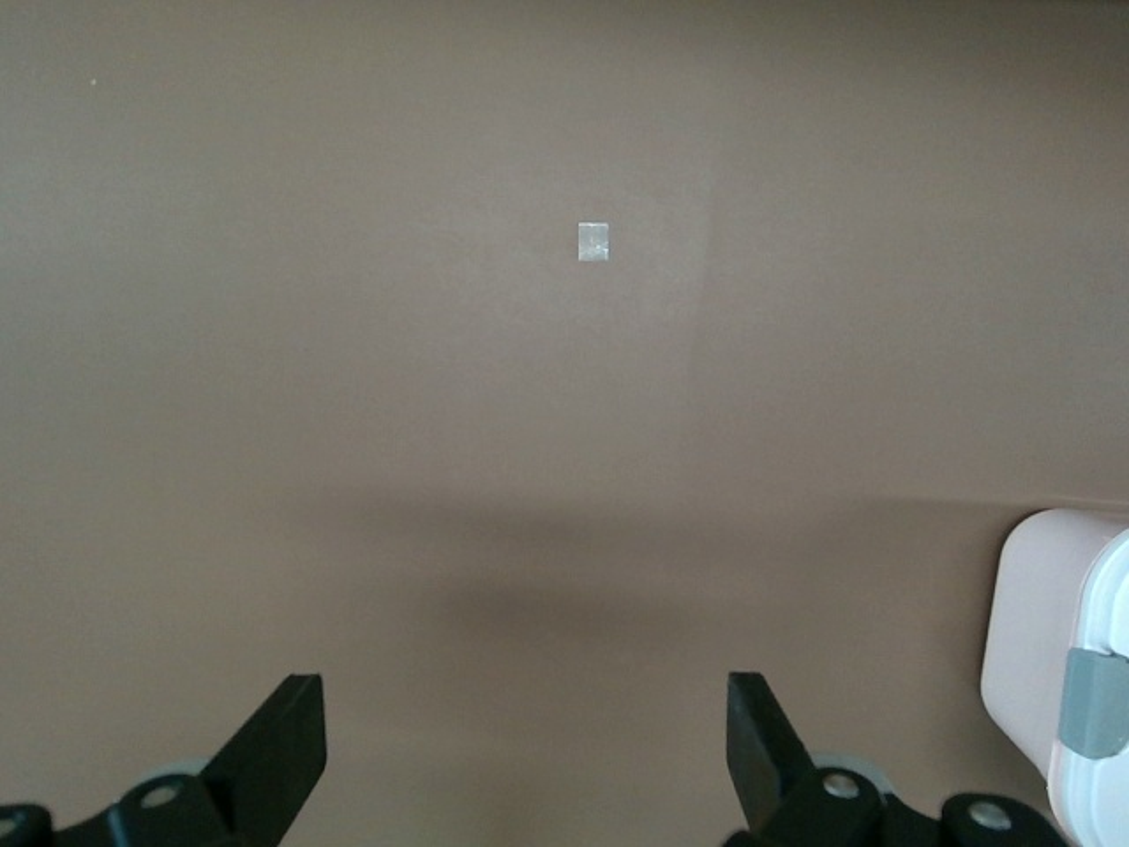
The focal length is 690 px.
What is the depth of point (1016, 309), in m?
0.554
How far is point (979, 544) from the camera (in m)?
0.578
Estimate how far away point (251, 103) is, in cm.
54.1
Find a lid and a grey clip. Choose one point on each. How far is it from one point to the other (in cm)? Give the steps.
Lid: at (1091, 749), depth ~ 43.1 cm
Grey clip: at (1096, 692), depth ~ 42.7 cm
Difference in the image plane ~ 3.7 cm
Depth difference = 43.1 - 42.7 = 0.4 cm
Straight-line distance = sqrt(difference in the image plane**2 + depth difference**2) = sqrt(3.7**2 + 0.4**2) = 3.7 cm
